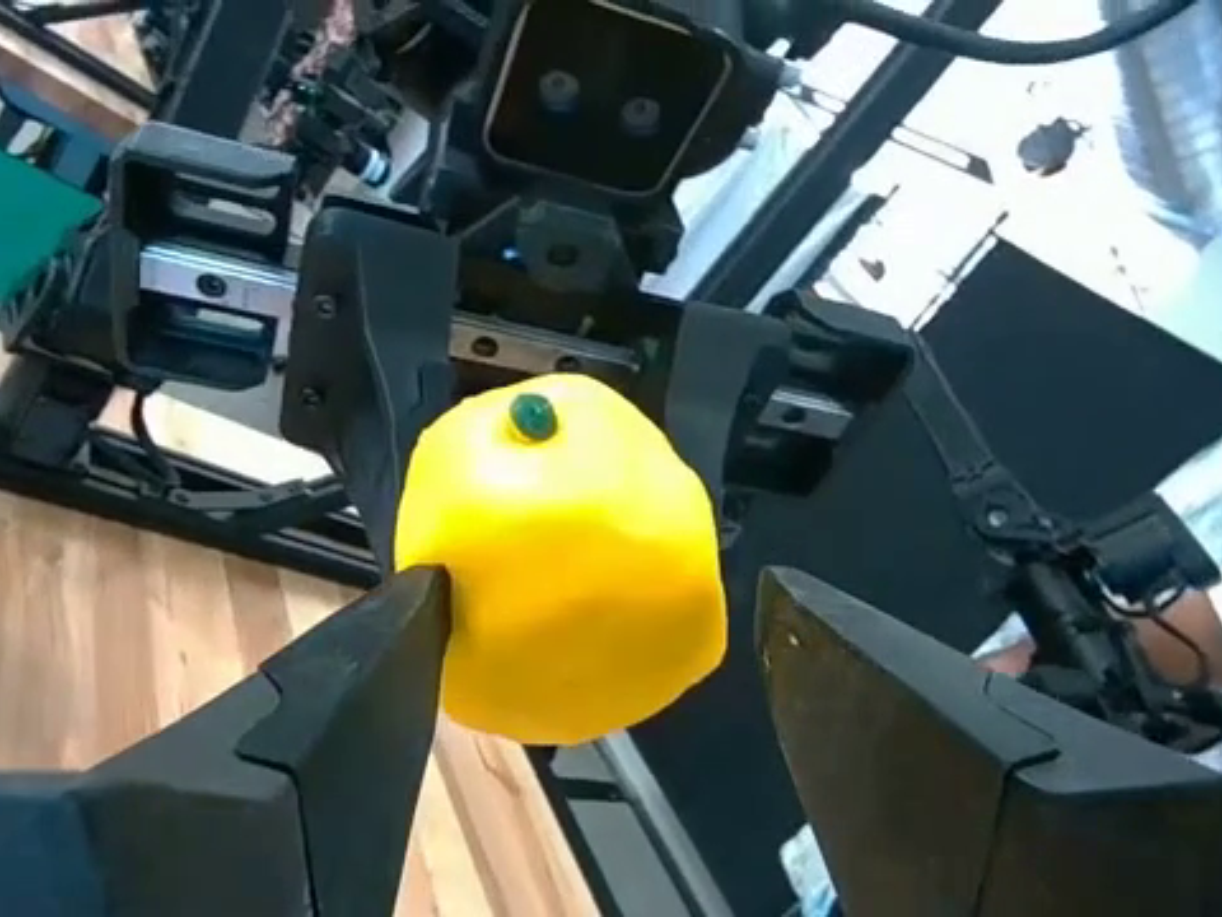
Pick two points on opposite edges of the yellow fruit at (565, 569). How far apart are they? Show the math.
Physical size: about 5.2 cm
Opposite edges: (504, 388), (618, 726)
Size in pixels = sqrt((618 - 504)^2 + (726 - 388)^2) = 357 px
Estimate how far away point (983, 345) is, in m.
2.01
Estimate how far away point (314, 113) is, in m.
1.51
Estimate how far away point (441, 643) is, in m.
0.10
